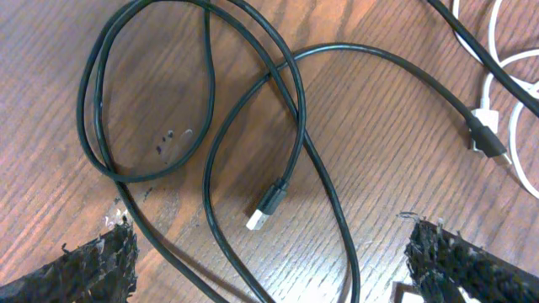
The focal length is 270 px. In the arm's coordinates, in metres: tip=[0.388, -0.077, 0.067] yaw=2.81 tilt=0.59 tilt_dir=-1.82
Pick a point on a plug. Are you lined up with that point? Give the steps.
Plug: pixel (275, 193)
Where the gripper would land: (274, 225)
Offset right in the image ≈ 0.000 m
Offset up in the image ≈ 0.020 m
Image right, in the arm's axes = (cos(yaw), sin(yaw)) = (cos(2.81), sin(2.81)) = (-0.946, 0.326)
Image up, in the arm's axes = (-sin(yaw), cos(yaw)) = (-0.326, -0.946)
Move = offset right × image right + offset up × image up = 0.000 × (-0.946, 0.326) + 0.020 × (-0.326, -0.946) = (-0.007, -0.019) m
New position = tip + move = (0.388, -0.077) + (-0.007, -0.019) = (0.381, -0.096) m
Length of the move = √((-0.007)² + (-0.019)²) = 0.02025 m
Lined up (within 0.02 m)? 0.02025 ≥ 0.02, so no
